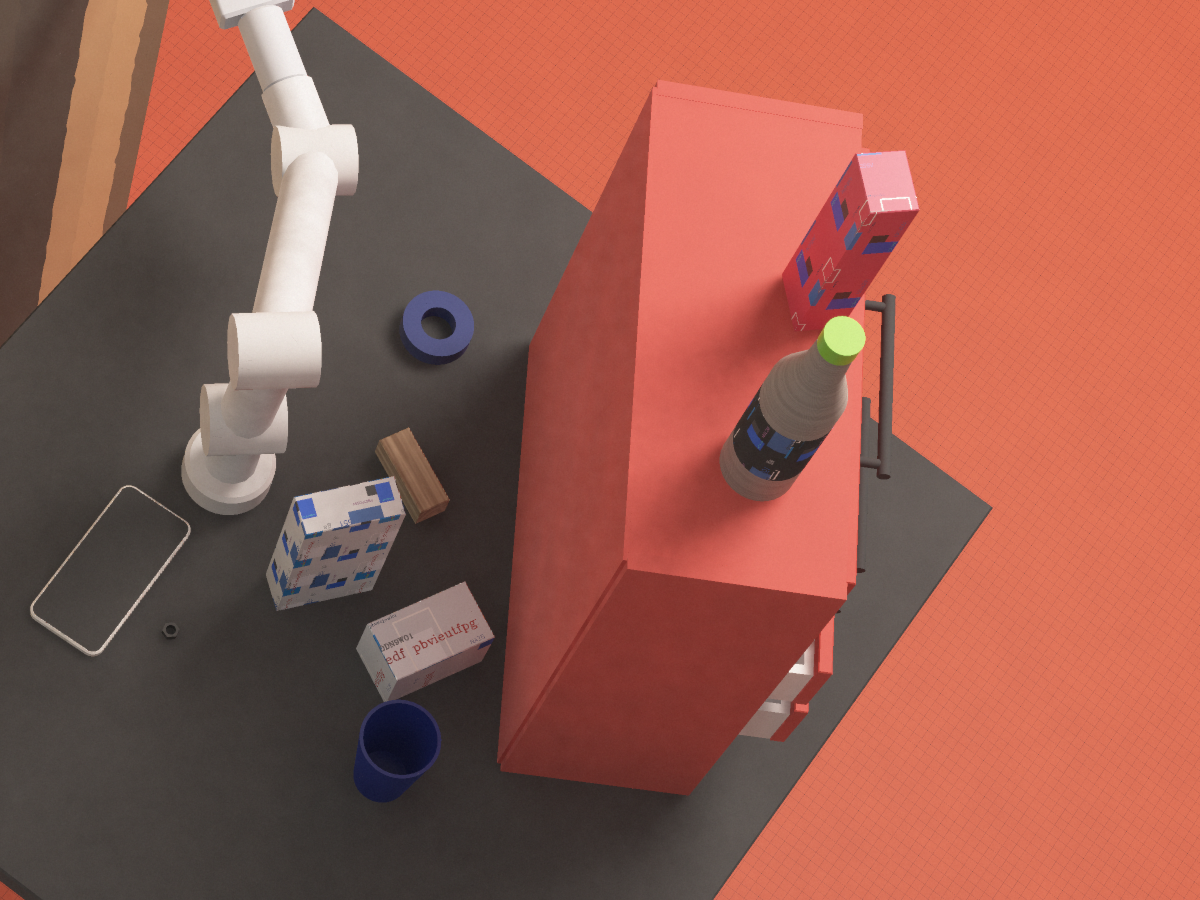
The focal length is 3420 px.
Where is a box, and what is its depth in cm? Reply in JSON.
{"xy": [850, 239], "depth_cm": 248.7}
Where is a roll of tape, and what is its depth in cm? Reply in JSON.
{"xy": [428, 344], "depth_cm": 307.6}
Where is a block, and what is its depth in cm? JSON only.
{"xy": [412, 475], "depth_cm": 301.3}
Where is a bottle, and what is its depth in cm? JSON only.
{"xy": [791, 414], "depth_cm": 243.1}
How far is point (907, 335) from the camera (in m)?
4.30
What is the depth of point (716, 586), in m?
2.54
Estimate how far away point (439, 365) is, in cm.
309.1
